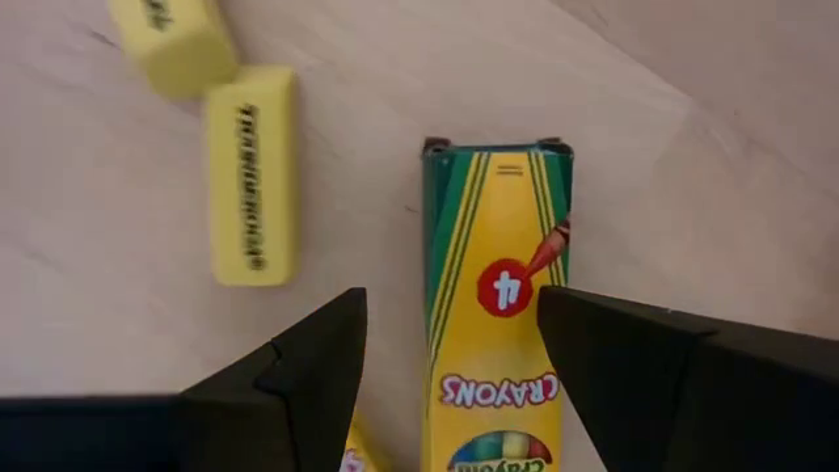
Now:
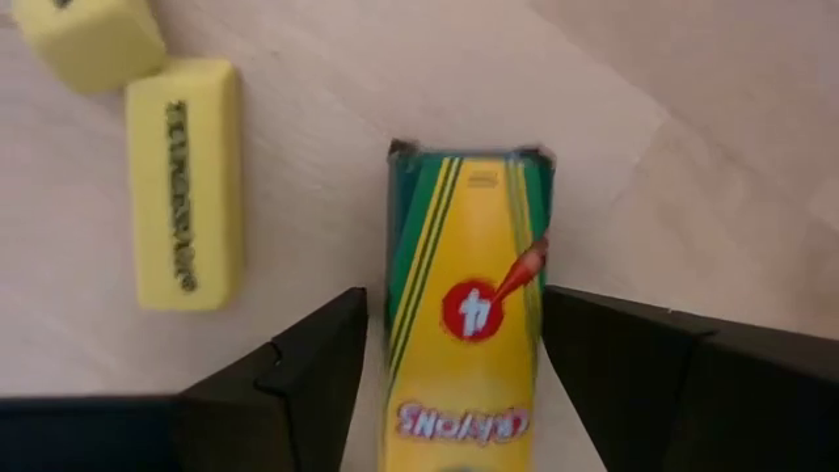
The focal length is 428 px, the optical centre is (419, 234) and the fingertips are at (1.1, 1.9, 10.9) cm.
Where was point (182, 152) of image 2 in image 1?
[252, 150]
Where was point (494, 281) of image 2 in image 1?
[523, 260]
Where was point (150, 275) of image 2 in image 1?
[224, 256]
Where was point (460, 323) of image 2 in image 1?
[495, 298]
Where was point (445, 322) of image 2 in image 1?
[481, 298]
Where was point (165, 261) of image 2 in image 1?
[237, 244]
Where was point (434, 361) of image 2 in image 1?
[473, 333]
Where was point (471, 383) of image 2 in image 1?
[506, 352]
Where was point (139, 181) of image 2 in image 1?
[216, 175]
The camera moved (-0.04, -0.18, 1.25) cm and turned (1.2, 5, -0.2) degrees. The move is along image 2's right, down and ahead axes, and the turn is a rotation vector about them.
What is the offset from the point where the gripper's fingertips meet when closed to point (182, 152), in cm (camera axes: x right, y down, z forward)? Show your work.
In image 1: (252, 150)
Lens distortion: small
Corrected for the turn = (252, 150) rotated by (-1.2, -5, 0.2) degrees = (208, 156)
Disparity in x = 208 - 182 = 26 px
Pixels from centre = 208 - 419 = -211 px
Depth = (focal length × move right - pixels from centre × move ahead) / disparity = (428 × (-0.04) - (-211) × 1.25) / 26 = (-17.12 - (-263.75)) / 26 = 246.63 / 26 = 9.5 cm
Right of the camera = (x - centre x) × depth / focal length = (182 - 419) × 9.5 / 428 = -5.3 cm
Down from the camera = (y - centre y) × depth / focal length = (152 - 234) × 9.5 / 428 = -1.8 cm
Offset = (right, down, depth) - fingertips = (-5.3, -1.8, 9.5) - (1.1, 1.9, 10.9) = (-6.4, -3.7, -1.4) cm
Between the fingers? no
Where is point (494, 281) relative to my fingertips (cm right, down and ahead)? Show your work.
In image 1: (523, 260)
Lens distortion: small
Corrected for the turn = (523, 260) rotated by (-1.2, -5, 0.2) degrees = (484, 269)
Disparity in y = 269 - 281 = -12 px
Pixels from centre = 269 - 234 = 35 px
Depth = (focal length × move down - pixels from centre × move ahead) / disparity = (428 × (-0.18) - 35 × 1.25) / (-12) = (-77.04 - 43.75) / (-12) = -120.79 / (-12) = 10.1 cm
Right of the camera = (x - centre x) × depth / focal length = (494 - 419) × 10.1 / 428 = 1.8 cm
Down from the camera = (y - centre y) × depth / focal length = (281 - 234) × 10.1 / 428 = 1.1 cm
Offset = (right, down, depth) - fingertips = (1.8, 1.1, 10.1) - (1.1, 1.9, 10.9) = (0.7, -0.8, -0.8) cm
Between the fingers? yes
